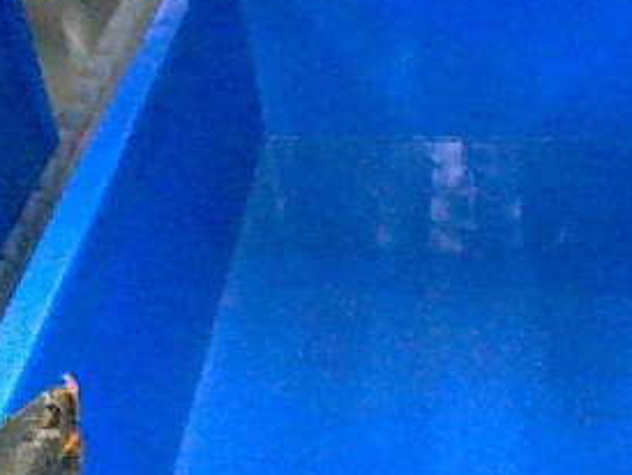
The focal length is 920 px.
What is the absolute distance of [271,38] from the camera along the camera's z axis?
68.0 cm

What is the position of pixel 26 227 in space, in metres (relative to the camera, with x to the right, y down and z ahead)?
(-0.183, -0.007, 0.602)

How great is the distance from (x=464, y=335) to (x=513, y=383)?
1.84 inches

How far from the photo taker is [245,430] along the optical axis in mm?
523

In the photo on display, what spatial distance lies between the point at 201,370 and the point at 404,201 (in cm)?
20.0

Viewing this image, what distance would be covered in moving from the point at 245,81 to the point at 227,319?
7.31 inches

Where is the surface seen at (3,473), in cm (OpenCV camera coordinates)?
(-2.9, 2.2, 8.8)

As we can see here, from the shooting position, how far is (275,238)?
2.108ft

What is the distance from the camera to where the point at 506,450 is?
0.497 m

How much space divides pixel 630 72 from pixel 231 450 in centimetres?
39.4

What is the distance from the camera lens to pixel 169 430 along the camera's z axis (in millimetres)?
500

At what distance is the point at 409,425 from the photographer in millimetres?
516

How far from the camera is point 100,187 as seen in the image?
0.417 meters

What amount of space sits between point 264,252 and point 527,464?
0.235 meters

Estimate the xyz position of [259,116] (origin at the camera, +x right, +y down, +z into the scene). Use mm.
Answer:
(-42, -93, 709)

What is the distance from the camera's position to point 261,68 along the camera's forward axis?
69.7cm

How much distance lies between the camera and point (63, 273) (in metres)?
0.373

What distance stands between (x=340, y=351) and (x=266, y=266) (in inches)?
3.64
